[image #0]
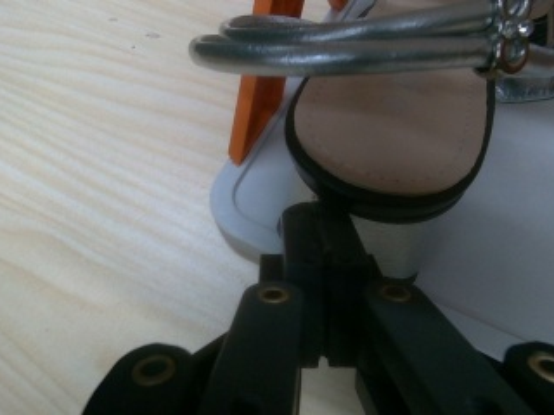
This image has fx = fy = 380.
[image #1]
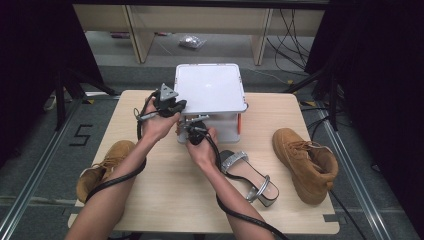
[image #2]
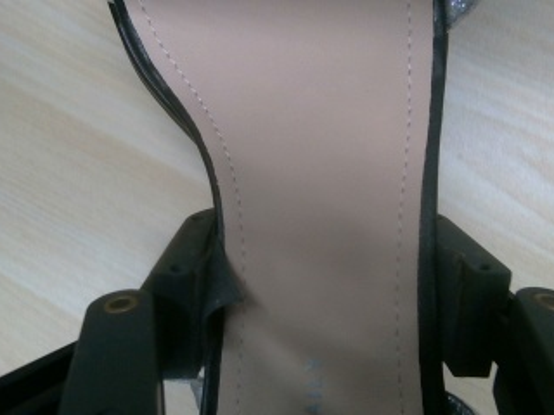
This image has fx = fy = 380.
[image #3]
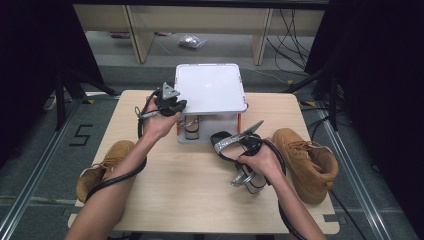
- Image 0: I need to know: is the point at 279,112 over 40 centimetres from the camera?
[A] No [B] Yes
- A
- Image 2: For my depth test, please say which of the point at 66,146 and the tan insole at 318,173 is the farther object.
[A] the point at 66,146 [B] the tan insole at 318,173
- A
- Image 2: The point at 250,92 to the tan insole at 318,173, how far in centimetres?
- 2.2 centimetres
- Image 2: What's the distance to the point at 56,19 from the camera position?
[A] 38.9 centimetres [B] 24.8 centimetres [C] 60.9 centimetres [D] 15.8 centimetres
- D
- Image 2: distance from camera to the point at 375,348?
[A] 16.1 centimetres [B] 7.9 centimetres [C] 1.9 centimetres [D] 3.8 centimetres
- B
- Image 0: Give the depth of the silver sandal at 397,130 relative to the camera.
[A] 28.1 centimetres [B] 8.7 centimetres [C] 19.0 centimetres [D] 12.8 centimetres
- B
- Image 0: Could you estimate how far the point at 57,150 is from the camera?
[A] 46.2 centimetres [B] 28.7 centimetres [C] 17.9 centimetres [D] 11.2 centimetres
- C
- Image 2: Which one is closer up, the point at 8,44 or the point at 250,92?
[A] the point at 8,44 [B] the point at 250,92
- B
